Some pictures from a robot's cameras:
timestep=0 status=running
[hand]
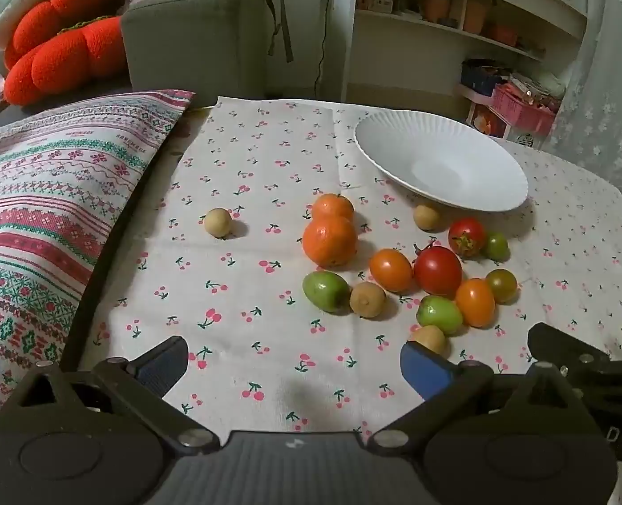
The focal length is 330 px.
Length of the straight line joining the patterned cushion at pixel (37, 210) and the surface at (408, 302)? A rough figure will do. 0.31 meters.
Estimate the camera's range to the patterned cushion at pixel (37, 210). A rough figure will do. 0.20 meters.
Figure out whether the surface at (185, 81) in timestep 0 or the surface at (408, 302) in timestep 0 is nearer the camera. The surface at (408, 302) in timestep 0.
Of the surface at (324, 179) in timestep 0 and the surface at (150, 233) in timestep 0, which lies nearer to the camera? The surface at (150, 233) in timestep 0.
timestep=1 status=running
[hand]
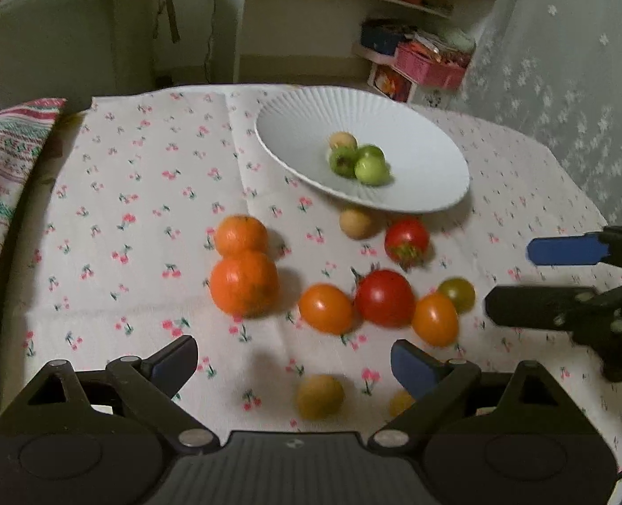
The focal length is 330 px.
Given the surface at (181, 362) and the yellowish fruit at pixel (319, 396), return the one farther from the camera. The yellowish fruit at pixel (319, 396).
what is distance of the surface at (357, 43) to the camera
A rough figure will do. 1.27 meters.
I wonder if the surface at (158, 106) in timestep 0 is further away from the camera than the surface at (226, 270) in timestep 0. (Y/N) Y.
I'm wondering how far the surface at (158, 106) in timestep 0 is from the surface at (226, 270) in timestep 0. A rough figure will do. 0.28 meters.
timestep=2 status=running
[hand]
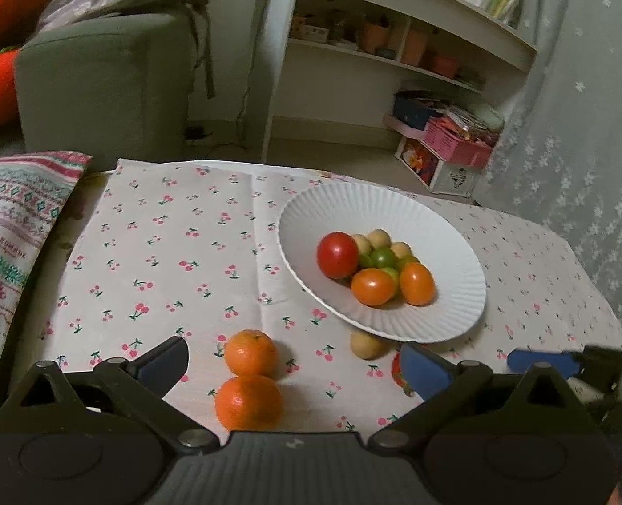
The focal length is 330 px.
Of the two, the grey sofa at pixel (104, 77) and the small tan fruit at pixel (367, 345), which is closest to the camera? The small tan fruit.
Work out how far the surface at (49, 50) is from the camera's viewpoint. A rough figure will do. 0.24 meters.
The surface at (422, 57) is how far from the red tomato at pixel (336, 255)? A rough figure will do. 1.25 meters.
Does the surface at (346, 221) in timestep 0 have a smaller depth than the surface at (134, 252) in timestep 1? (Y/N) N.
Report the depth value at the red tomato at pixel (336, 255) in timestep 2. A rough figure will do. 0.27 meters.
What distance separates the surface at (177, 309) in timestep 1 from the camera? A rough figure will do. 0.20 meters.
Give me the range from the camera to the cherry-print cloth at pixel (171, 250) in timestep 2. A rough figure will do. 0.30 meters.
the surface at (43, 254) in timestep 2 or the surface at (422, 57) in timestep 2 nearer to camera The surface at (43, 254) in timestep 2.
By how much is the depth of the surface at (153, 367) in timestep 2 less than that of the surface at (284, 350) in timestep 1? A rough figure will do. 0.10 meters.
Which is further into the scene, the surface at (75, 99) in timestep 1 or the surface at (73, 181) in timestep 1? The surface at (75, 99) in timestep 1.
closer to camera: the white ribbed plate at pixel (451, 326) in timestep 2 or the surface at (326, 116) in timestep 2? The white ribbed plate at pixel (451, 326) in timestep 2.
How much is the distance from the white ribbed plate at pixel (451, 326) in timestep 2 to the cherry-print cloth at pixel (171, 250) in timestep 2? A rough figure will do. 0.26 meters.
